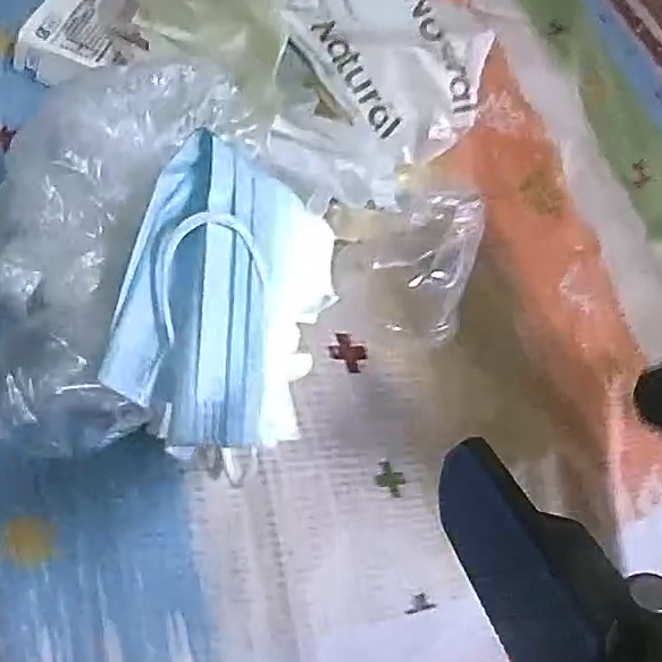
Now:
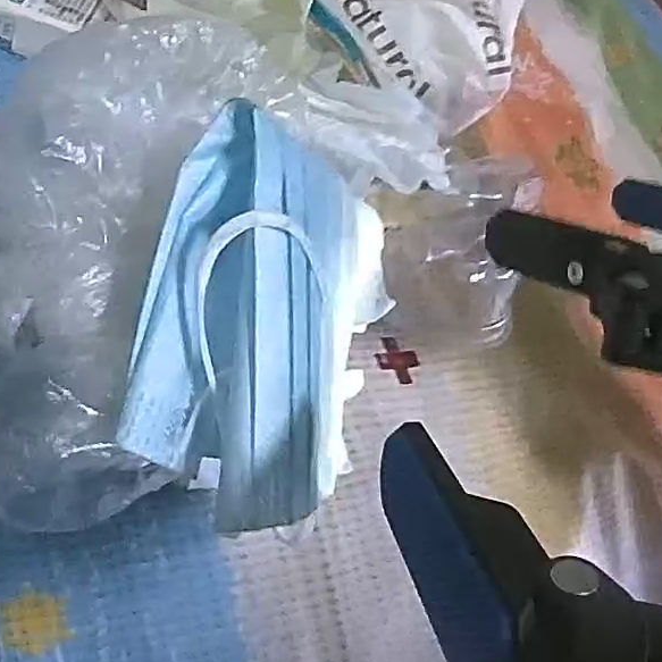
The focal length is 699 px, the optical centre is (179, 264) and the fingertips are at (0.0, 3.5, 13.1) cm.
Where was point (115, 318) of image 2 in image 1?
[104, 291]
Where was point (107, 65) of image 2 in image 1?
[108, 97]
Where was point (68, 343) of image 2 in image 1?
[68, 308]
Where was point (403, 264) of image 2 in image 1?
[358, 271]
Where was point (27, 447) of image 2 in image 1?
[31, 385]
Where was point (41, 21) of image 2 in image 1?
[62, 54]
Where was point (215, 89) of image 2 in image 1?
[192, 119]
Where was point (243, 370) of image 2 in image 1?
[192, 338]
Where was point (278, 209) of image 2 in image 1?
[227, 212]
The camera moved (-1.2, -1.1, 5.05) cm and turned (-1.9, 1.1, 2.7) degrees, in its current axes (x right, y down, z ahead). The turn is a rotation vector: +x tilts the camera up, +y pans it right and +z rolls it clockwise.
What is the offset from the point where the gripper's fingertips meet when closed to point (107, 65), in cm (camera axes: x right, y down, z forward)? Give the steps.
Match in image 1: (108, 97)
Lens distortion: small
Corrected for the turn = (108, 97) rotated by (1.9, -1.1, -2.7) degrees = (85, 76)
Disparity in x = 85 − 107 = -22 px
Pixels from centre = 85 − 179 = -94 px
Depth = (focal length × move right − pixels from centre × move ahead) ÷ disparity = (699 × (-1.2) − (-94) × 5.05) ÷ (-22) = (-838.8 − (-474.7)) ÷ (-22) = -364.1 ÷ (-22) = 16.6 cm
Right of the camera ≈ -1.8 cm
Down from the camera ≈ -4.9 cm
From the fingertips = (right, down, depth) − fingertips = (-1.8, -4.9, 16.6) − (0.0, 3.5, 13.1) = (-1.8, -8.4, 3.5) cm
Between the fingers? no
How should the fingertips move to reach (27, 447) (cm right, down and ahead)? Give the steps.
Match in image 1: (31, 385)
Lens distortion: small
Corrected for the turn = (31, 385) rotated by (1.9, -1.1, -2.7) degrees = (23, 369)
Disparity in y = 369 − 447 = -78 px
Pixels from centre = 369 − 264 = 105 px
Depth = (focal length × move down − pixels from centre × move ahead) ÷ disparity = (699 × (-1.1) − 105 × 5.05) ÷ (-78) = (-768.9 − 530.25) ÷ (-78) = -1299.15 ÷ (-78) = 16.7 cm
Right of the camera ≈ -3.8 cm
Down from the camera ≈ 4.6 cm
From the fingertips = (right, down, depth) − fingertips = (-3.8, 4.6, 16.7) − (0.0, 3.5, 13.1) = (-3.8, 1.1, 3.6) cm
Between the fingers? no
